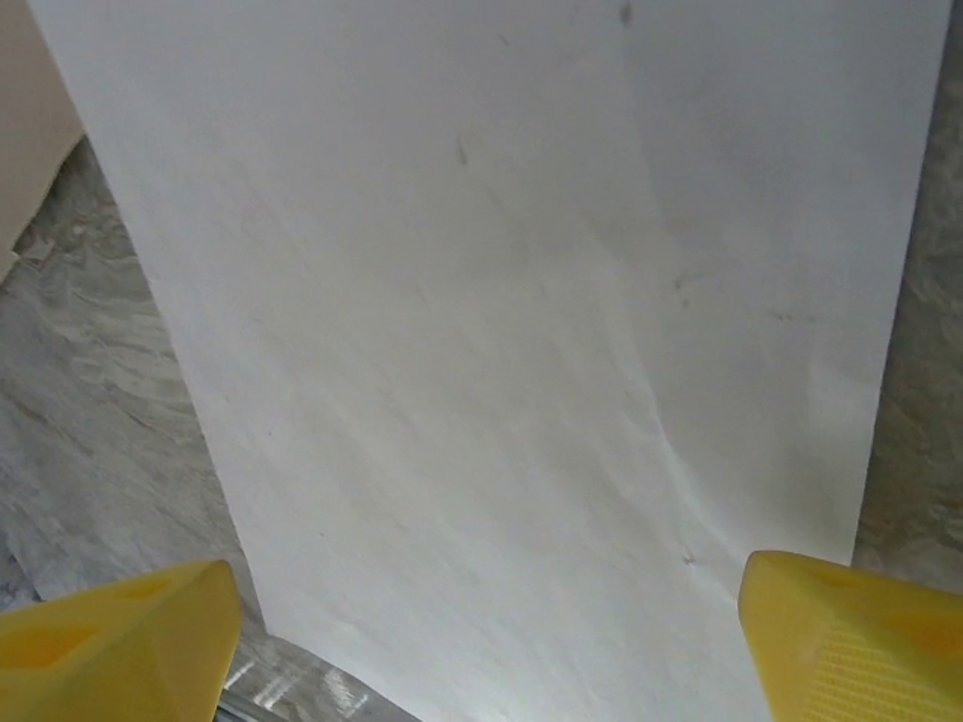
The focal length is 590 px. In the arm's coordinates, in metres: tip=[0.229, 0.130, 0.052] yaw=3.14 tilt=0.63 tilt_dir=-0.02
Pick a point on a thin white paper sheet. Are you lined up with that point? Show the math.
Thin white paper sheet: at (527, 279)
Going straight down, the gripper lands at: (599, 465)
Error right in the picture ≈ -0.016 m
Error up in the picture ≈ 0.038 m
Picture right, in the arm's axes = (cos(yaw), sin(yaw)) = (cos(3.14), sin(3.14)) = (-1.000, 0.002)
Picture up, in the arm's axes = (-sin(yaw), cos(yaw)) = (-0.002, -1.000)
Move = error right × picture right + error up × picture up = -0.016 × (-1.000, 0.002) + 0.038 × (-0.002, -1.000) = (0.016, -0.038) m
New position = tip + move = (0.229, 0.130) + (0.016, -0.038) = (0.245, 0.092) m
Length of the move = √(0.016² + (-0.038)²) = 0.041 m
Lined up (within 0.02 m)? 0.041 ≥ 0.02, so no
